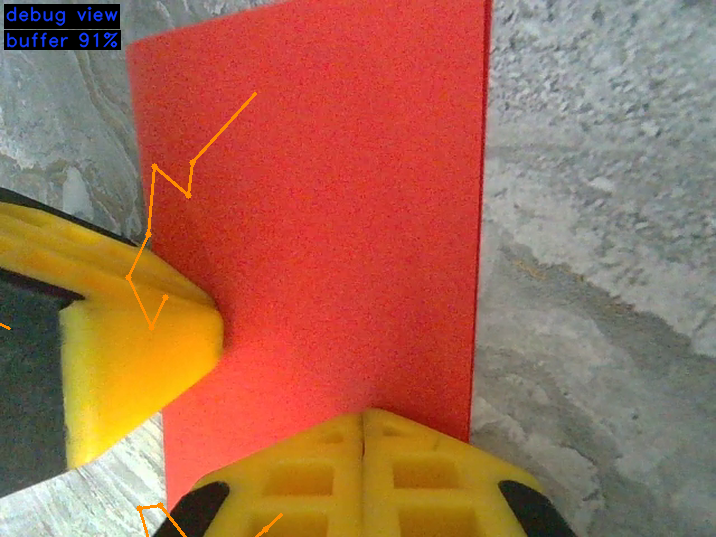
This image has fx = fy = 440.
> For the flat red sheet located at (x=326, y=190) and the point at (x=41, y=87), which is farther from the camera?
The point at (x=41, y=87).
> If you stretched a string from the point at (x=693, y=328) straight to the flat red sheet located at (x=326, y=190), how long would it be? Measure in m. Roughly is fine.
Approximately 0.07 m.
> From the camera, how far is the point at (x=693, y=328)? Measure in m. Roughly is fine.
Approximately 0.06 m.
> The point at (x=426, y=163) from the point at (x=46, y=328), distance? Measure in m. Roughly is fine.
Approximately 0.08 m.
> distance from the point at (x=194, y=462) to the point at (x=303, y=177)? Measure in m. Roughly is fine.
Approximately 0.10 m.
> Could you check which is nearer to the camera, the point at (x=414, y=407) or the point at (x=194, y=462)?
The point at (x=414, y=407).
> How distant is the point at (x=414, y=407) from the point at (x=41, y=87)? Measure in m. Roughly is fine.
Approximately 0.17 m.
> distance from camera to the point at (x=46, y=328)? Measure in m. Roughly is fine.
Approximately 0.08 m.
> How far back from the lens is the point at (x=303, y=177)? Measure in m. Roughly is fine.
Approximately 0.10 m.
